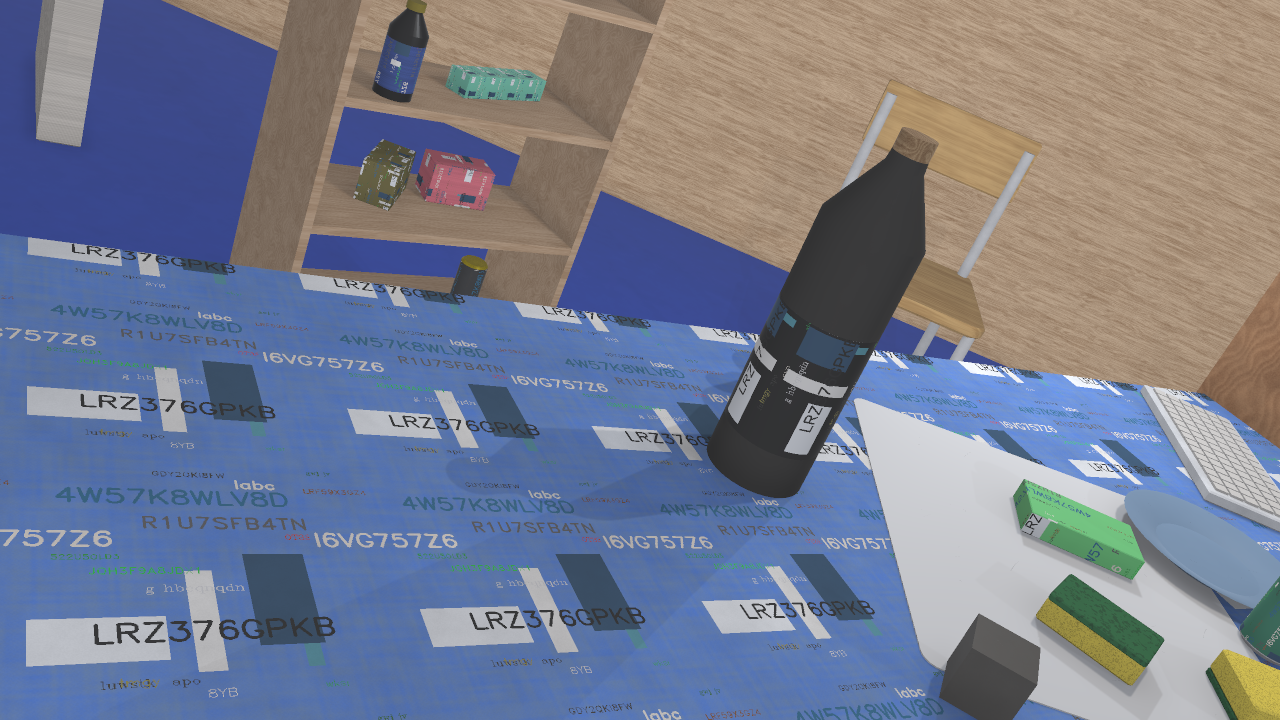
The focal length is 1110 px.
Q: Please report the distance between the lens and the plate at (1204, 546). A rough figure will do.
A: about 116 cm
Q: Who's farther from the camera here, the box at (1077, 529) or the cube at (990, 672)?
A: the box
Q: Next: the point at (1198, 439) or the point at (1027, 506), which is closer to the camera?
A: the point at (1027, 506)
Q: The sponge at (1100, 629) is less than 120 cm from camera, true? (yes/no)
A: yes
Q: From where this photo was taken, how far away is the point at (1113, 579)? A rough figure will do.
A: about 103 cm
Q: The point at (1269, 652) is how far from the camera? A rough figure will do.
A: about 99 cm
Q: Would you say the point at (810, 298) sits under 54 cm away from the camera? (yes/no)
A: no
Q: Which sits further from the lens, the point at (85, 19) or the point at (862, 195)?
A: the point at (85, 19)
